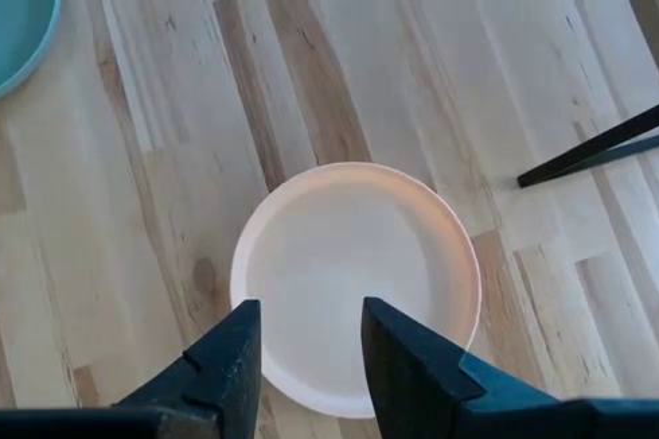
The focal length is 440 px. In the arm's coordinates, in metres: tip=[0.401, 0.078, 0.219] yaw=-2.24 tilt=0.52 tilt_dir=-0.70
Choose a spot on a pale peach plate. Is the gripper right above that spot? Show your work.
Pale peach plate: at (353, 275)
Where the gripper would land: (282, 316)
Gap right in the image: about 0.055 m
Gap up in the image: about 0.032 m
Image right, in the arm's axes = (cos(yaw), sin(yaw)) = (cos(-2.24), sin(-2.24)) = (-0.620, -0.784)
Image up, in the arm's axes = (-sin(yaw), cos(yaw)) = (0.784, -0.620)
Move = gap right * image right + gap up * image up = 0.055 * (-0.620, -0.784) + 0.032 * (0.784, -0.620) = (-0.009, -0.063) m
New position = tip + move = (0.401, 0.078) + (-0.009, -0.063) = (0.392, 0.015) m
Distance to move = sqrt((-0.009)^2 + (-0.063)^2) = 0.064 m
Lined up (within 0.02 m)? 0.064 >= 0.02, so no
